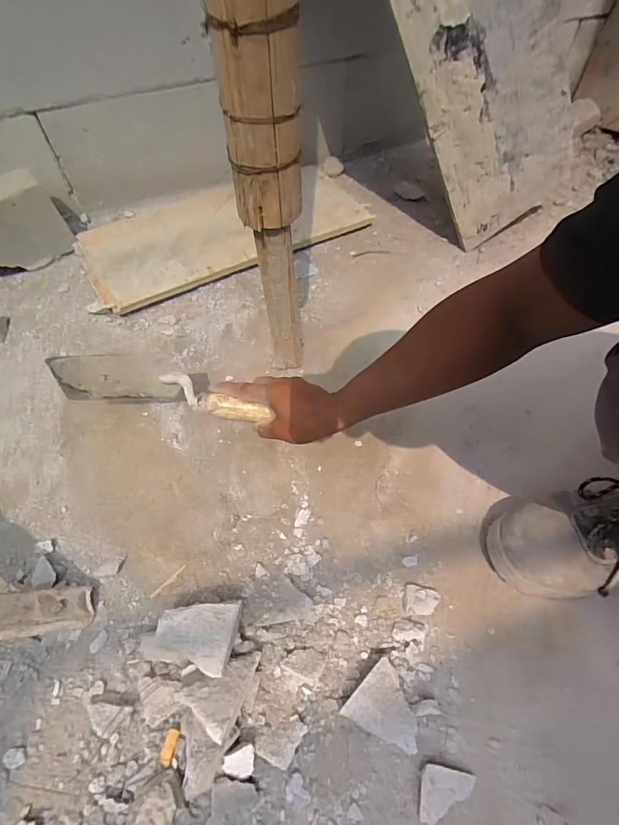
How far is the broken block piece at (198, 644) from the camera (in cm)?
38.8
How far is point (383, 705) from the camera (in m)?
0.377
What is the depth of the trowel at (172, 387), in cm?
50.4
